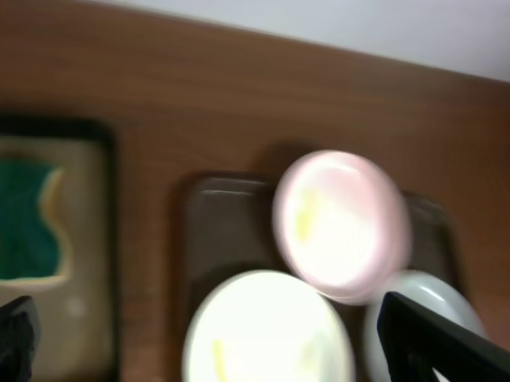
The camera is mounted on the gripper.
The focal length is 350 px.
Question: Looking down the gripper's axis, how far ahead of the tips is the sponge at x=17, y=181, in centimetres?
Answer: 22.2 centimetres

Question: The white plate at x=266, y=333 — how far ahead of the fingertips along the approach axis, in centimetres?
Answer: 20.4 centimetres

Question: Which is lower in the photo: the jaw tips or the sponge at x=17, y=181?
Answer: the jaw tips

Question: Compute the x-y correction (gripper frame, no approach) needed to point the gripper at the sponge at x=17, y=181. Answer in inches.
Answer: left 7.1 inches and down 2.4 inches

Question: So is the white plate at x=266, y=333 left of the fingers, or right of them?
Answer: right

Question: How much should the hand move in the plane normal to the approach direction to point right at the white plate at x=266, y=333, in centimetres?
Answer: right 6.2 centimetres and down 23.8 centimetres

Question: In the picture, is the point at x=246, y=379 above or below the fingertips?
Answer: below

